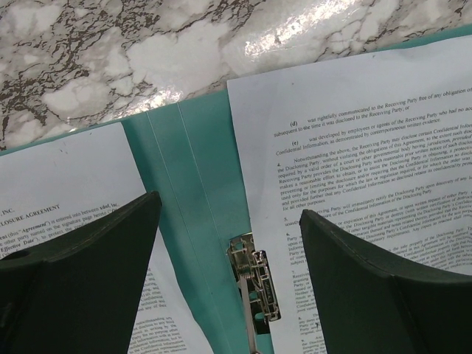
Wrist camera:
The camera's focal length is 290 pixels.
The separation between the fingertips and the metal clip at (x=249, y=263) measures 9.0 cm.
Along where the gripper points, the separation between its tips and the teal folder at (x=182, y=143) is 6.3 cm.
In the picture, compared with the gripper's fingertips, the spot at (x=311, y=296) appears lower.
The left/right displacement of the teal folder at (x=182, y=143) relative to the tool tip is 3.1 cm left.
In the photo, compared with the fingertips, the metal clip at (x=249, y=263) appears lower.
